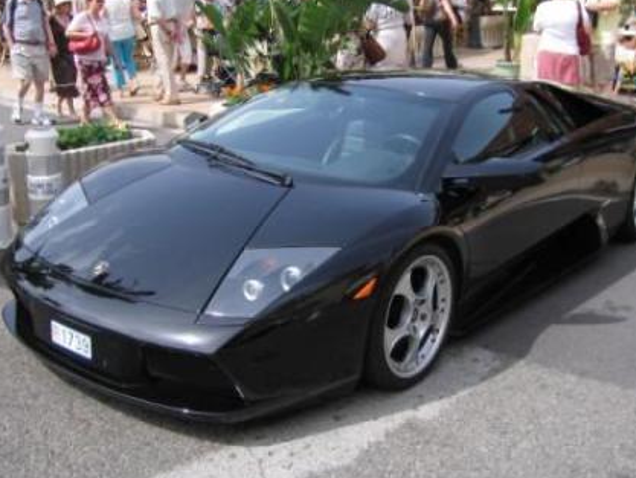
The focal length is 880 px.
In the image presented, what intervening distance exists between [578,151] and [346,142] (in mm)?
1595

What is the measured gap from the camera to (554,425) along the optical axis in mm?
3642

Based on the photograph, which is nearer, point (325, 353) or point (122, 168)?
point (325, 353)

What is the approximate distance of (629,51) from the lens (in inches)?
447

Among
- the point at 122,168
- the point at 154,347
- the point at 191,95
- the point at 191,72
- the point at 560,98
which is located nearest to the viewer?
the point at 154,347

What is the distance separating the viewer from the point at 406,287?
3808mm

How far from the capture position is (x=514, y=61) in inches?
548

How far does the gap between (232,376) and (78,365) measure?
0.71 meters

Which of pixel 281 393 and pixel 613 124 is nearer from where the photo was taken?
pixel 281 393

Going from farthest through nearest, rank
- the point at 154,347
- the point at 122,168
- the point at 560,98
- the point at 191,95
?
1. the point at 191,95
2. the point at 560,98
3. the point at 122,168
4. the point at 154,347

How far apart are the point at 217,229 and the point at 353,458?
1.07 meters

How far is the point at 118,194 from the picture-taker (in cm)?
415

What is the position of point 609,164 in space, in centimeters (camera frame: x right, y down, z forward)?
(183, -47, 546)

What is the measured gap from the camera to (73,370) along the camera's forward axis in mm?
3561

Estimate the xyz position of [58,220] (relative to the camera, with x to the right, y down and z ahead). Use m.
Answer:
(-1.20, -0.09, 4.10)

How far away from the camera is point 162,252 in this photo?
359 cm

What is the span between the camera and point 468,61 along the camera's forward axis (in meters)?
16.7

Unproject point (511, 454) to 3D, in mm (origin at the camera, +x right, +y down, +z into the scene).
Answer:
(750, 831, 3426)

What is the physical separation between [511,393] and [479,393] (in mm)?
143

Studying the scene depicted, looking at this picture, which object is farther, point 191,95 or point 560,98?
point 191,95

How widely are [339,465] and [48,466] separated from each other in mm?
1076

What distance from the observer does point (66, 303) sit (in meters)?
3.51

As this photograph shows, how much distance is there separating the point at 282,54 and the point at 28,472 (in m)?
5.31
